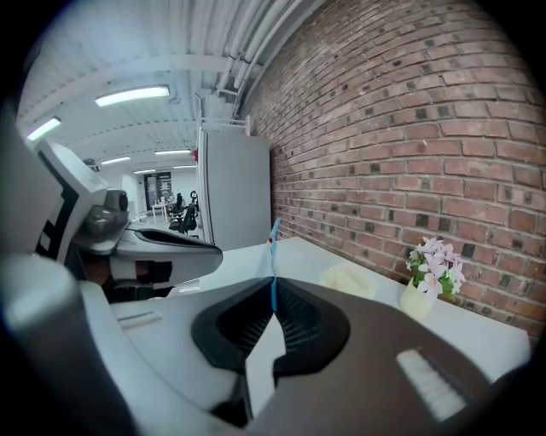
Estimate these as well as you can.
<question>which of the surface at column 296, row 163 and the surface at column 375, row 175 does the camera see from farther away</question>
<answer>surface at column 296, row 163</answer>
<question>Tell me how far into the scene the surface at column 194, row 247 sits, measured from the camera. (Unit: inches) Leave out the unit.</question>
<answer>4.2</answer>
<question>Find the distance between the surface at column 288, row 168 and the surface at column 296, row 163. (Unit: inches) Leave out the unit.</question>
<answer>3.6</answer>
